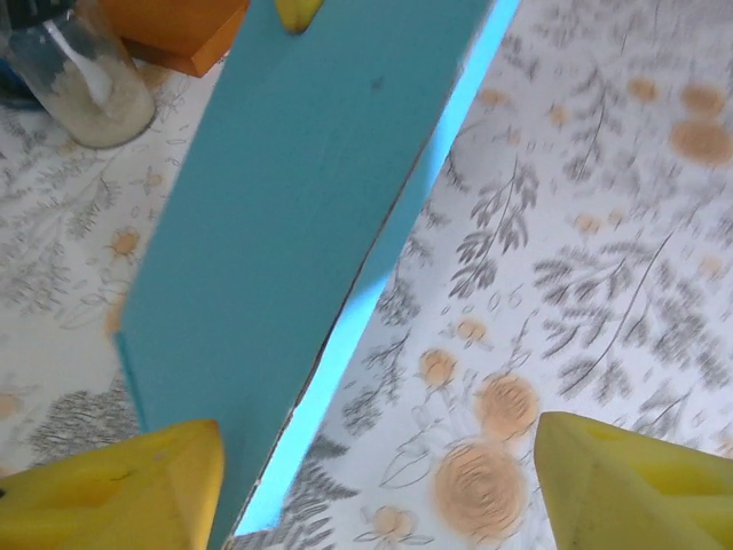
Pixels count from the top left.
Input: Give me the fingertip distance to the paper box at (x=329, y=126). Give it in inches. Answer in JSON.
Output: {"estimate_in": 3.2}
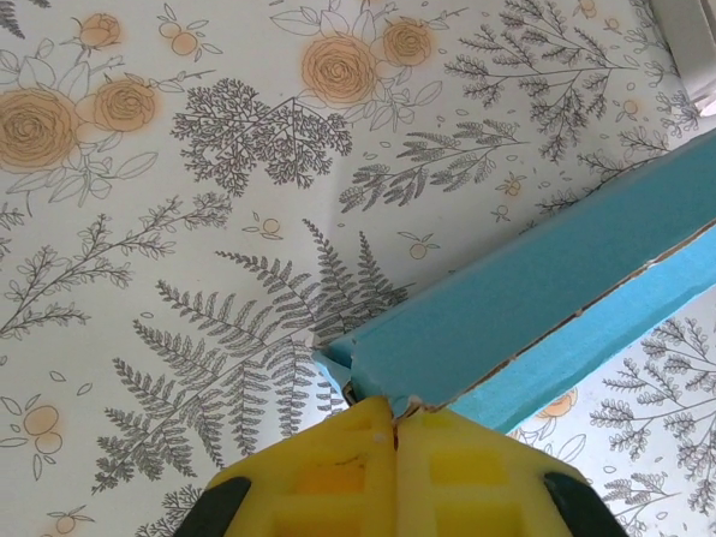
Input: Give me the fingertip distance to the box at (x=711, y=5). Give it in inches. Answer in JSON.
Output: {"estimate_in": 11.8}
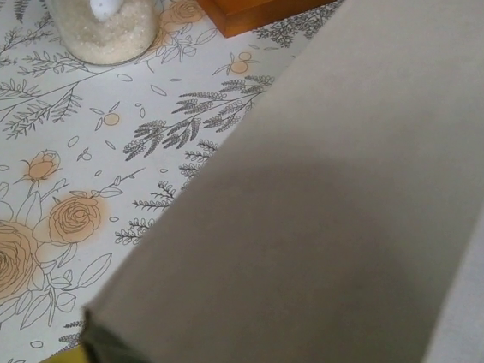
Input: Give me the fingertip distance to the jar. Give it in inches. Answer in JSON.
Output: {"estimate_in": 7.3}
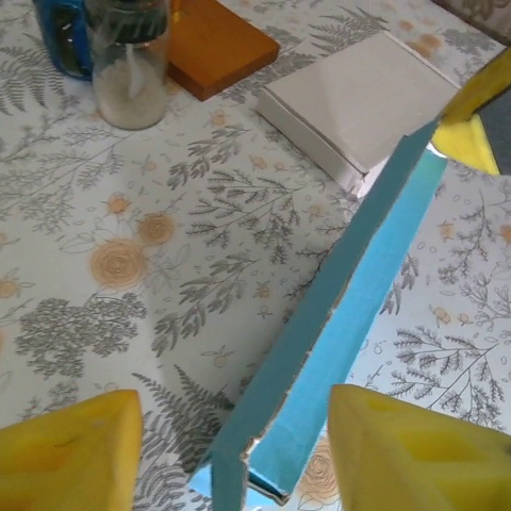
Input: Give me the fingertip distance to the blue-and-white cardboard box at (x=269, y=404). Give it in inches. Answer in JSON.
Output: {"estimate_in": 1.9}
